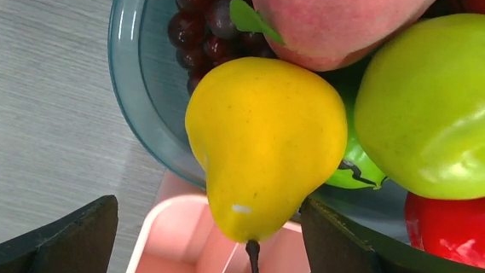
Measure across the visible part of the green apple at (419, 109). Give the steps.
Physical span ≈ 6.7 cm
Endpoints: (419, 22), (419, 194)
Span in pixels = 194 − 22 = 172 px
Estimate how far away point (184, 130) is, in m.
0.187
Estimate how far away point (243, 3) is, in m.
0.113
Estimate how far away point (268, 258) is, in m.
0.306
